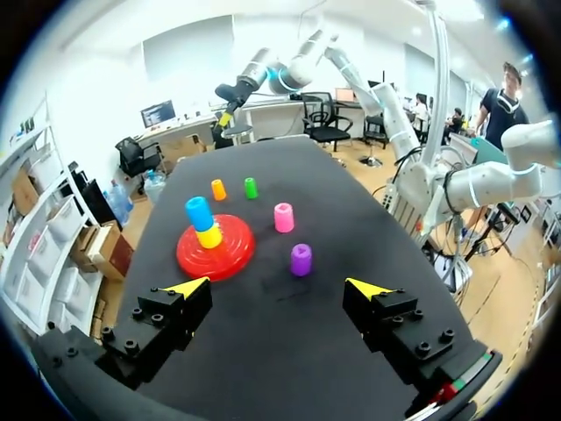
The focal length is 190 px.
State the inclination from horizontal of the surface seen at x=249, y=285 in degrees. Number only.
0
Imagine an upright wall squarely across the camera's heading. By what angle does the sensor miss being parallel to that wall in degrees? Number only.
38
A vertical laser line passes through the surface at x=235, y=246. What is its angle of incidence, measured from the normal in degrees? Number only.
3
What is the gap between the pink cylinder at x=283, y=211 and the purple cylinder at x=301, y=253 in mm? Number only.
91
